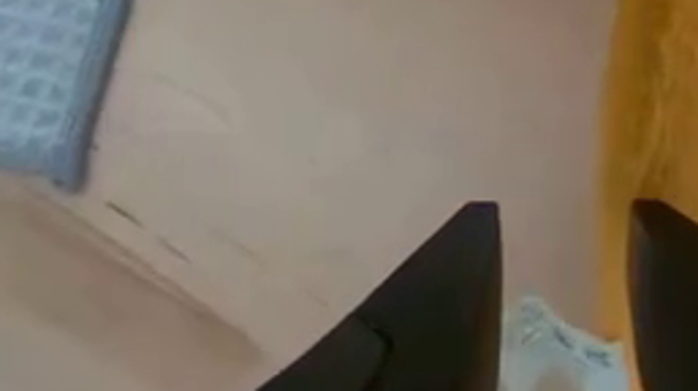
Prompt: What distance is the white tag @ <585, 370> from the camera at? Tell me briefly.
Response: Roughly 18.1 centimetres.

Prompt: Which is closest to the camera between the spot at <490, 308> and the spot at <153, 194>? Answer in a sentence.
Response: The closer one is the spot at <490, 308>.

Prompt: Tell me the distance from the camera to the spot at <191, 139>. Answer in a sentence.
Response: That's 21.3 centimetres.

Prompt: From the camera's point of view, is the spot at <319, 310> more than 27 centimetres away? Answer yes or no.
Response: No

